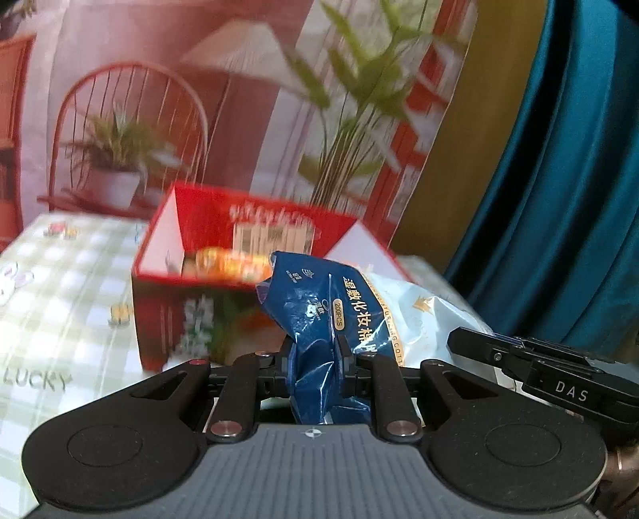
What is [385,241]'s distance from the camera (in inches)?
31.13

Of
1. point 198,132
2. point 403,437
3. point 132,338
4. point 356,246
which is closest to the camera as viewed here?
point 403,437

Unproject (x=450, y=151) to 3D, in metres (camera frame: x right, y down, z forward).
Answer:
(0.368, -0.318, 0.695)

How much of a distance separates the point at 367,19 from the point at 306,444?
2.390 ft

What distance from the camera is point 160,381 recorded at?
0.249 ft

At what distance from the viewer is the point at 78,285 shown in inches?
12.75

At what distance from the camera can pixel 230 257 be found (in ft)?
1.01

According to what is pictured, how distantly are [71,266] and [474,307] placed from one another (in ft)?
3.13

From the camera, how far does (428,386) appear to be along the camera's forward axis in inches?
3.11

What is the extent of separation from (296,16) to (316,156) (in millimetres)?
332

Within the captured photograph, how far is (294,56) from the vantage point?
505mm

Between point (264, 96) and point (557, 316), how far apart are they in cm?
77.7

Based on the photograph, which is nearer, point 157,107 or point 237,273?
point 237,273

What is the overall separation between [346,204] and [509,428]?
0.69 metres

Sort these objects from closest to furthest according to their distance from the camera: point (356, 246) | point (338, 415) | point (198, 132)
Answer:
point (338, 415)
point (356, 246)
point (198, 132)

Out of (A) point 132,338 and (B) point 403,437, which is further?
(A) point 132,338

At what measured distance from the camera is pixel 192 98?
51.3 cm

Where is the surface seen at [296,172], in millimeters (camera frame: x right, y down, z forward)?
(-40, -221, 652)

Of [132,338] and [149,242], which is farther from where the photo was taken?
[132,338]

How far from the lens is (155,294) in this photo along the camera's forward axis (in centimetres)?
22.4

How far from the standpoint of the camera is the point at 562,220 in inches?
17.95

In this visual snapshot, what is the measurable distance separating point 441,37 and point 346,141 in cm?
38.0

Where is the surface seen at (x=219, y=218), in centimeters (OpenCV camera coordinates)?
(-14.5, -7.8, 43.5)
